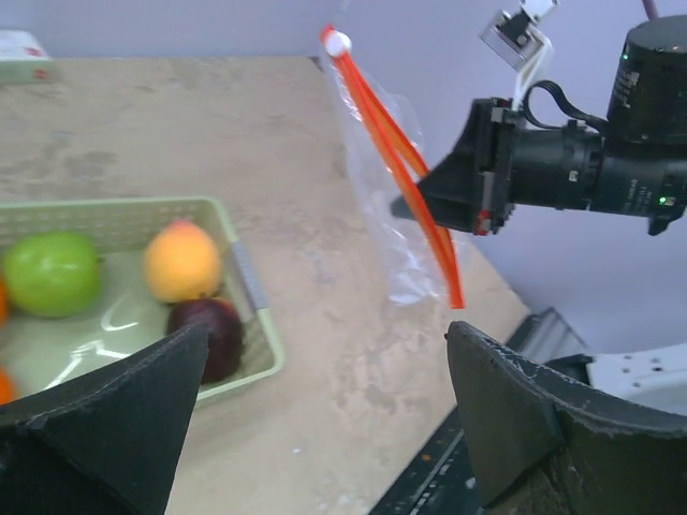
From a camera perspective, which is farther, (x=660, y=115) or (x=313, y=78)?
(x=313, y=78)

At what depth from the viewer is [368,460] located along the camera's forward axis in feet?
1.519

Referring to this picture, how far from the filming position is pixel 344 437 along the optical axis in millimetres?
464

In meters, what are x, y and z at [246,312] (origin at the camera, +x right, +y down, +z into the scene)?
(-0.104, 0.052, 0.422)

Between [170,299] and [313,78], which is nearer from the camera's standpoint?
[170,299]

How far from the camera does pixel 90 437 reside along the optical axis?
3.12 inches

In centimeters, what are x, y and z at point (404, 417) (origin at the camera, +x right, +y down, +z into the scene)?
(6.8, 19.4, 51.6)

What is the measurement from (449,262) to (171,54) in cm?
60.8

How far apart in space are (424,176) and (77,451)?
1.043 ft

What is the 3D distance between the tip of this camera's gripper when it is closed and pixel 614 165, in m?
0.237

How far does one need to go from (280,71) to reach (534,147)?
0.655 metres

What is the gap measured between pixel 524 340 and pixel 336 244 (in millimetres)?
372

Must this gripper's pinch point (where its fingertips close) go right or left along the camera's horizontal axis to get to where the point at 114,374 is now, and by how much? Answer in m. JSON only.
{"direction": "left", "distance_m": 0.046}

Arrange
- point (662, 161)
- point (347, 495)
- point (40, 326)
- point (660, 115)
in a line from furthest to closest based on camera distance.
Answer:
point (347, 495) → point (40, 326) → point (662, 161) → point (660, 115)

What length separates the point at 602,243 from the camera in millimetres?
694

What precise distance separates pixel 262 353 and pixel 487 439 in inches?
12.69

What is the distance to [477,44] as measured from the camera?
71.4cm

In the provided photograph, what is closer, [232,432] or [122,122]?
[232,432]

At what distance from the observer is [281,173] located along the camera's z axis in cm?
65.2

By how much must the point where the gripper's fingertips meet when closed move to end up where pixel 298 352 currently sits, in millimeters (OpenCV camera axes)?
(-51, 83, 347)

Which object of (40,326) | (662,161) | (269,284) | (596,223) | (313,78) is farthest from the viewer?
(313,78)

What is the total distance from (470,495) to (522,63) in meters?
0.466

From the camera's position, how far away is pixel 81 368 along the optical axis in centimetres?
37.3

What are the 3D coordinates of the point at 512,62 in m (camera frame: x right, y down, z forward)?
(0.113, -0.137, 0.285)

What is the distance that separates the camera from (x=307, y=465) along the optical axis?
42.9 cm

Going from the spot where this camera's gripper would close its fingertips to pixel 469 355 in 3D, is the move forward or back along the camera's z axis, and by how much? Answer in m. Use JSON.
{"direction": "back", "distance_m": 0.025}

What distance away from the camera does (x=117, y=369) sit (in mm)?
99
